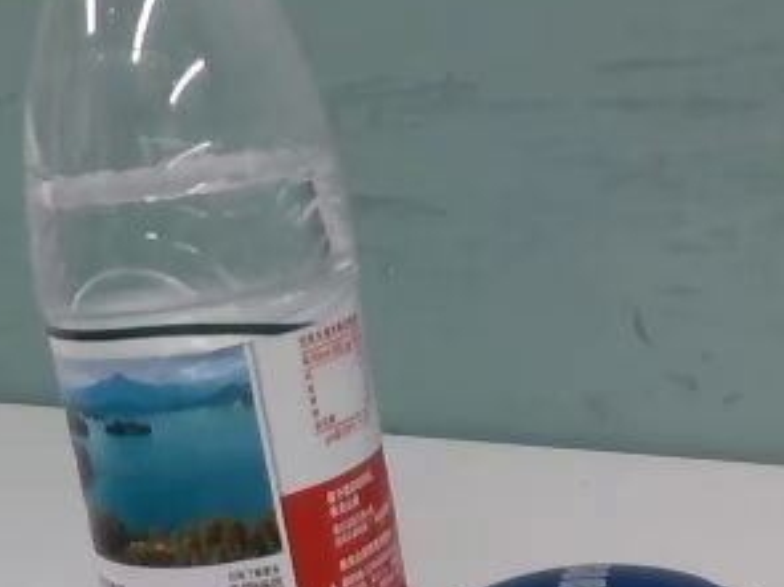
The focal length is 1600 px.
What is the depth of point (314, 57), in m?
0.645
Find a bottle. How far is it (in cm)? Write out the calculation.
Pixel: (192, 245)
Endpoints: (48, 328), (355, 279)
Apparent span = sqrt((355 - 48)^2 + (328 - 279)^2) = 311 px
Real span ≈ 6.0 cm
Distance from the camera = focal length * real span / apparent span = 1600 * 6.0 / 311 = 30.9 cm
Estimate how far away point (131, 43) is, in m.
0.295
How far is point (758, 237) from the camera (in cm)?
53.6
